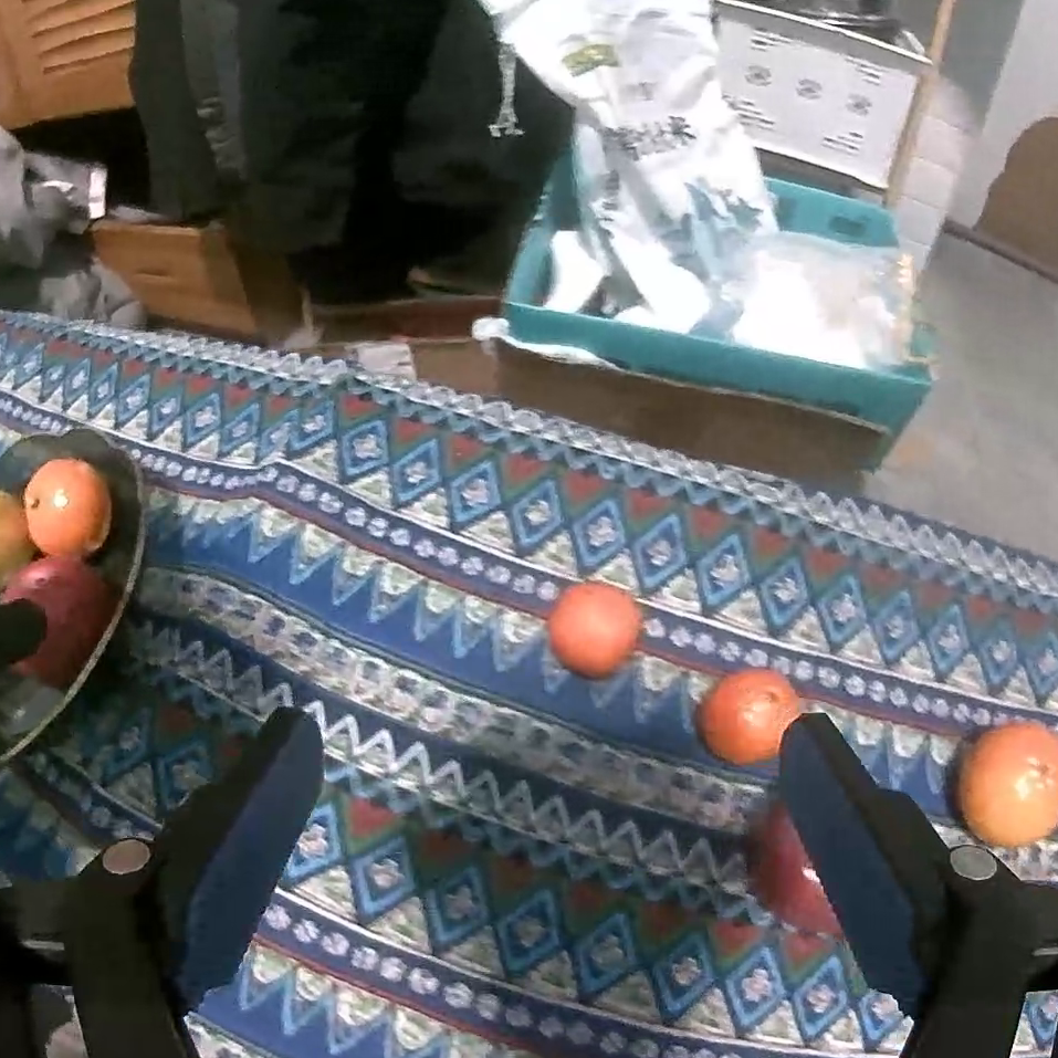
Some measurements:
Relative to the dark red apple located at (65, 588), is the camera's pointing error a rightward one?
Yes.

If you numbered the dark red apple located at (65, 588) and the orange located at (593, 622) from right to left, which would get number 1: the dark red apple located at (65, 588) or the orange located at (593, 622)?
The orange.

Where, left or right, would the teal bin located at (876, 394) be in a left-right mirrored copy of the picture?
Left.

